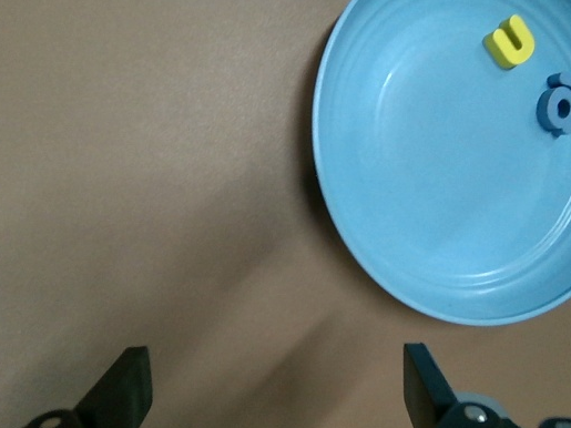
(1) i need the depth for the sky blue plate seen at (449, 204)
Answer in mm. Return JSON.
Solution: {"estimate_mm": 224}
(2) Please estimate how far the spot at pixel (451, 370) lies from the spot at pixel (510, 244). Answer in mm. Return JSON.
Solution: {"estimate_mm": 77}
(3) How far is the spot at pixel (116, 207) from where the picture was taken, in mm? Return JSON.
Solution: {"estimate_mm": 194}
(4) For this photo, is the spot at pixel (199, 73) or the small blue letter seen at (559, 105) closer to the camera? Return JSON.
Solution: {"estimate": "spot at pixel (199, 73)"}
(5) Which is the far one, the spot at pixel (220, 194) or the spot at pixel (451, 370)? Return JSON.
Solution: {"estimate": "spot at pixel (451, 370)"}
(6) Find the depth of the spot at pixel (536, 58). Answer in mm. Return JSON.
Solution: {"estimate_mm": 229}
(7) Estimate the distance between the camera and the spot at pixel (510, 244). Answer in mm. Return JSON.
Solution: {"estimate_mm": 232}
